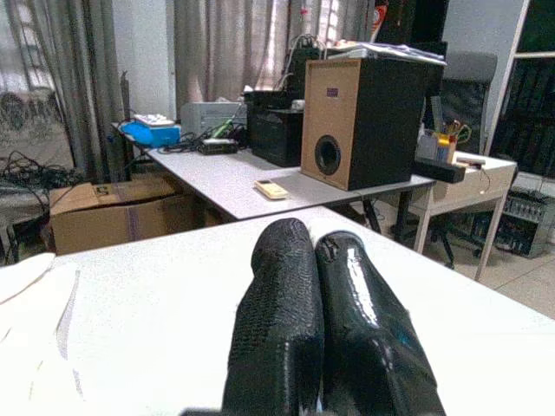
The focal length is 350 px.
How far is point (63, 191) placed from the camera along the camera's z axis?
4.253 ft

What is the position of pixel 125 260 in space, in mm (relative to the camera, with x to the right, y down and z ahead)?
(-255, 84, 592)

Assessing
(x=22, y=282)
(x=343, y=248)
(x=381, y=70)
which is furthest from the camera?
(x=381, y=70)

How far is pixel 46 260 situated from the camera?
0.517 meters

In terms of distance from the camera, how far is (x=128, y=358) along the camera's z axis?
39.0 centimetres

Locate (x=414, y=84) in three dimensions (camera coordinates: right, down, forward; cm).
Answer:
(38.0, -35.1, 97.3)

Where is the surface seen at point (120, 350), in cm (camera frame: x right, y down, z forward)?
(-17.9, 15.9, 40.1)

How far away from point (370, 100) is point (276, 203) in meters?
0.369

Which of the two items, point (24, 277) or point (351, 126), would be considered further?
point (351, 126)

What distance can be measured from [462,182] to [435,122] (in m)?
0.224

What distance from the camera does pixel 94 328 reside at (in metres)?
0.433

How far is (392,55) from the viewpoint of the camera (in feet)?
3.068

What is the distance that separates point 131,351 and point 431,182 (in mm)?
997

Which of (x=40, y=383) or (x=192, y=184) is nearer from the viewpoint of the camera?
(x=40, y=383)

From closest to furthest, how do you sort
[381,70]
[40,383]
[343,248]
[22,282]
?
1. [343,248]
2. [40,383]
3. [22,282]
4. [381,70]

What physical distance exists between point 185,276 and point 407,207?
838mm

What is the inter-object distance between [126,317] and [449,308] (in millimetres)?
448

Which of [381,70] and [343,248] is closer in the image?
[343,248]

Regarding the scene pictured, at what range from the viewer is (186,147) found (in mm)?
1369

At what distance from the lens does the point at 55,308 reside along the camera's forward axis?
451mm

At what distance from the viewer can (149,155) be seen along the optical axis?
131.0cm

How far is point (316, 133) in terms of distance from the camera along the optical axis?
3.438 ft

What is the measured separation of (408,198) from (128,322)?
3.097 feet
